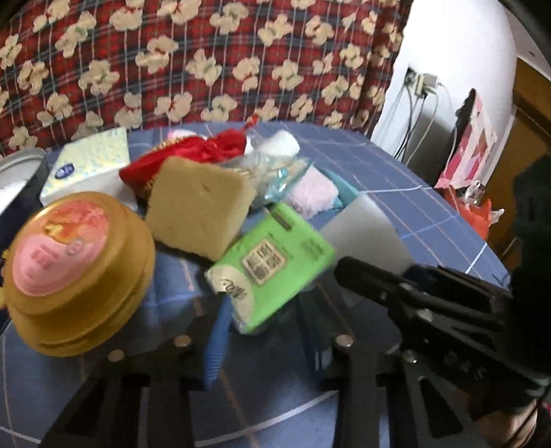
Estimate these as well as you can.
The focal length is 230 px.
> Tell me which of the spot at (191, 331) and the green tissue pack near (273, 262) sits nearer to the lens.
The spot at (191, 331).
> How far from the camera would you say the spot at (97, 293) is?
7.6 centimeters.
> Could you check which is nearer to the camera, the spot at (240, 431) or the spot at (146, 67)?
The spot at (240, 431).
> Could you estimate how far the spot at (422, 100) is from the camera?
63.6 centimeters.
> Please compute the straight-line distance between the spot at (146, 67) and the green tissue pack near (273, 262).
40.6 centimeters.
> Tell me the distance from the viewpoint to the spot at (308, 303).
10.1 centimeters.
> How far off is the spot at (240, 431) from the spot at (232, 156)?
21.2 centimeters.
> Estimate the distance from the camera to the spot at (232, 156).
20.3 centimeters.
